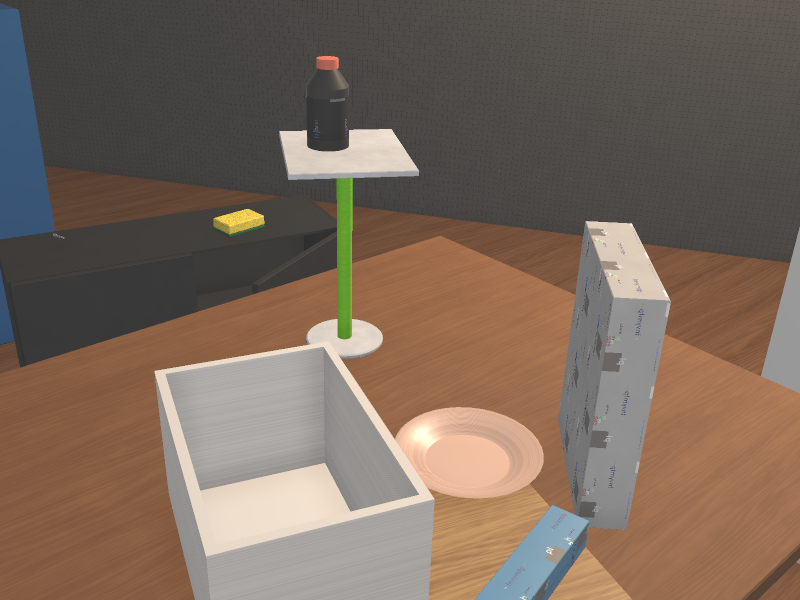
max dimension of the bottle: 12.9 centimeters
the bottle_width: 5.8 centimeters
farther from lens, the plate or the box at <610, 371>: The plate
